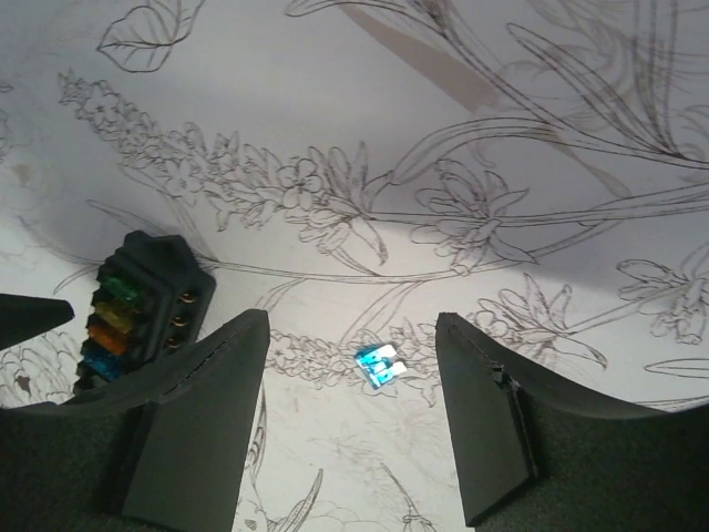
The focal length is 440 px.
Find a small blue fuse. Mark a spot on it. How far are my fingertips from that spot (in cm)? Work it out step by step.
Where the fingertips would meet: pixel (341, 321), depth ≈ 14.9 cm
Small blue fuse: pixel (378, 362), depth ≈ 20.0 cm
Ahead = object depth - fingertip depth = 20.0 - 14.9 = 5.1 cm
Right of the fingertips ≈ 1.5 cm
Down from the fingertips ≈ 2.5 cm
Distance = sqrt(ahead^2 + right^2 + down^2) = sqrt(5.1^2 + 1.5^2 + 2.5^2) = 5.9 cm
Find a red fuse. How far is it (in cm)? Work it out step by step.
Position in the image: (106, 337)
Opposite edges: (91, 326), (126, 349)
Span in the image = sqrt((126 - 91)^2 + (349 - 326)^2) = 42 px
Real span ≈ 2.0 cm
Distance from the camera = focal length * real span / span in the image = 440 * 2.0 / 42 = 21.0 cm
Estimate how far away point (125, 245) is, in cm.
20.5
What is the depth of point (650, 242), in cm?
15.2
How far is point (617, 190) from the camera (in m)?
0.150
